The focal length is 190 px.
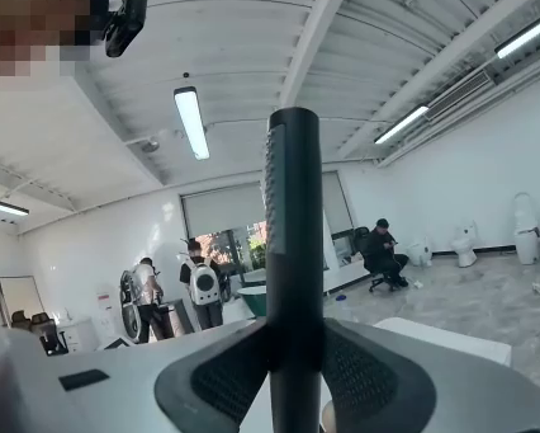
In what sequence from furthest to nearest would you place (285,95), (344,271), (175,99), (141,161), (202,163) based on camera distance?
(344,271)
(202,163)
(141,161)
(285,95)
(175,99)

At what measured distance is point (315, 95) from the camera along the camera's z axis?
2.19 metres

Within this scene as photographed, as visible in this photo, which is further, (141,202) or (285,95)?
(141,202)

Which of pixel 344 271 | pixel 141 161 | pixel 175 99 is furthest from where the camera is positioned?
pixel 344 271

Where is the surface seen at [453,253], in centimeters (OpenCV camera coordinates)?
(382.0, 74.1, 291.1)

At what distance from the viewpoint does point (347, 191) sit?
4.11m

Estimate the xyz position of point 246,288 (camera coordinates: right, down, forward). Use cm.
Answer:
(-39.0, 114.7, 293.8)

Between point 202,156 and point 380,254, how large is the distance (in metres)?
3.04

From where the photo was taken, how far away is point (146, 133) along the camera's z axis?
2126mm

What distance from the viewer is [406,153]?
3679mm

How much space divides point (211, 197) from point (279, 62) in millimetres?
2634

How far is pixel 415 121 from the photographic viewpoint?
2.82 meters

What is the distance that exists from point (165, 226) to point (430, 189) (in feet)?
17.46

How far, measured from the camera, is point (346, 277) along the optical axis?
3.66 m

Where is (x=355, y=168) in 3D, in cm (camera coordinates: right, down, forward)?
(203.2, -118.4, 425.3)

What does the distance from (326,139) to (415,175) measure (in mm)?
2266

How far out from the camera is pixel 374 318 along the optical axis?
2054 millimetres

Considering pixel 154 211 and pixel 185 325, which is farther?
pixel 154 211

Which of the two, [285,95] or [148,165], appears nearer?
[285,95]

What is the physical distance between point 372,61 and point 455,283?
10.448ft

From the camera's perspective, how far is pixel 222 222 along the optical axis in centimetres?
363.7

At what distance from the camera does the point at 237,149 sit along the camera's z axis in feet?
10.12

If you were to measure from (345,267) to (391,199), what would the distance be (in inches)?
85.41
